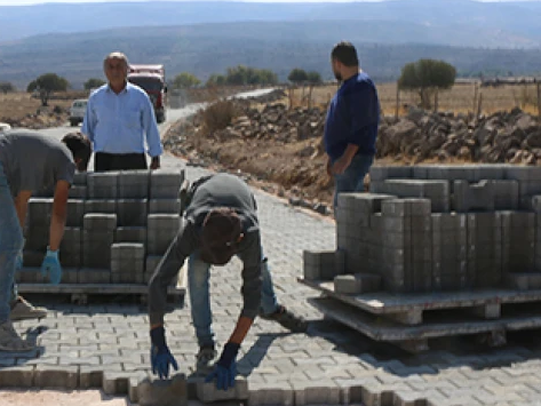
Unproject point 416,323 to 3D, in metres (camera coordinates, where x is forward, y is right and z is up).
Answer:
(5.98, 0.91, -0.75)

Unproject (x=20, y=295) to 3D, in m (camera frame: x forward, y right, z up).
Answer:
(7.02, -1.93, -0.72)

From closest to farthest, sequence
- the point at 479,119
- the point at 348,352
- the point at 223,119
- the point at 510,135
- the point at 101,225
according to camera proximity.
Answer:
the point at 348,352, the point at 101,225, the point at 510,135, the point at 479,119, the point at 223,119

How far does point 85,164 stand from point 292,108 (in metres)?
25.2

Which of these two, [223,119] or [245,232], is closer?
[245,232]

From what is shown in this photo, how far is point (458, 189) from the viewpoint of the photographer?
258 inches

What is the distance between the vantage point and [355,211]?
666 cm

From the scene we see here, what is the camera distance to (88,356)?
5708mm

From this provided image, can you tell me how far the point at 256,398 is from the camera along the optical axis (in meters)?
5.15

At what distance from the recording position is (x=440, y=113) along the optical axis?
22.4m

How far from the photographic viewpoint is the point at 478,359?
600 cm

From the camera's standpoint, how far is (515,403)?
16.8 feet

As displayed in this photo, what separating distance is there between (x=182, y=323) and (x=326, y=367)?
4.39 feet

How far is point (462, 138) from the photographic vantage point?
17.4m

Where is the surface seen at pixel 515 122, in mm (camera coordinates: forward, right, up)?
(17834, 4504, 1487)

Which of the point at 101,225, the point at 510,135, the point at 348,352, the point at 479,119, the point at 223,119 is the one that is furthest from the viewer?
the point at 223,119

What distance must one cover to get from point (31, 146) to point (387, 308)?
97.6 inches

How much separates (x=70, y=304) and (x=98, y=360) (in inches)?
63.6

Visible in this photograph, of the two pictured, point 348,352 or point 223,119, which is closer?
point 348,352

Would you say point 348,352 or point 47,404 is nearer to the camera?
point 47,404

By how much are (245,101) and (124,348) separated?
127ft

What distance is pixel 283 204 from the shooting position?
47.0 feet

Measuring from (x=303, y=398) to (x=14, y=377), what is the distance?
167 centimetres
